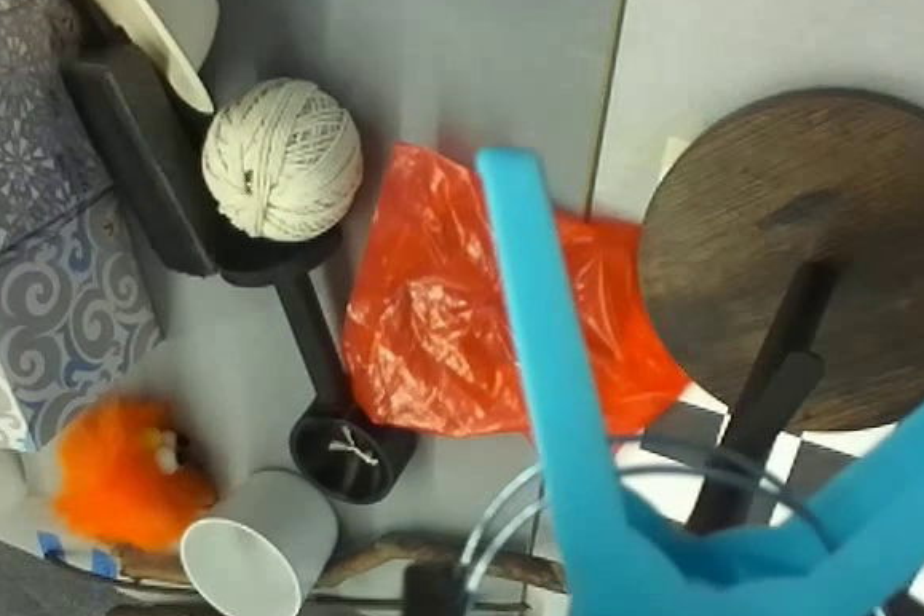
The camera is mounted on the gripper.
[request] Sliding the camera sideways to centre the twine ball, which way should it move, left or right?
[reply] left
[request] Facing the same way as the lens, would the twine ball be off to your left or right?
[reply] left
